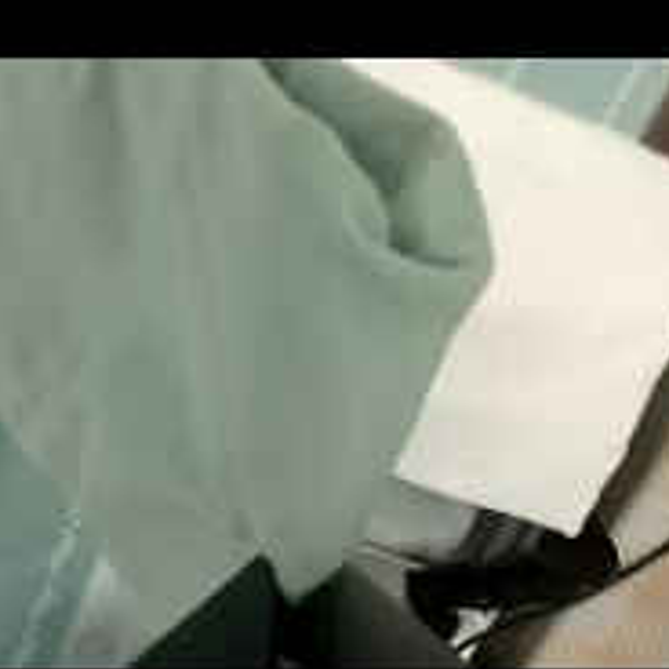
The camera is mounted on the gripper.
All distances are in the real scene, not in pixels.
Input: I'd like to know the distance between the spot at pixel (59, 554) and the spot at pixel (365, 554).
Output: Around 6.8 inches, point to point.
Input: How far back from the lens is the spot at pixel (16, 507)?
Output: Close to 17.7 inches.
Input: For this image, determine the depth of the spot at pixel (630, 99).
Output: Estimated at 17.1 inches.
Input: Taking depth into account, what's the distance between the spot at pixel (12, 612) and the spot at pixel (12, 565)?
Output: approx 1.2 inches
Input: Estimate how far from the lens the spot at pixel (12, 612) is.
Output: Close to 18.0 inches.
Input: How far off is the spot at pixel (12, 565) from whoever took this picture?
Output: Close to 17.8 inches.
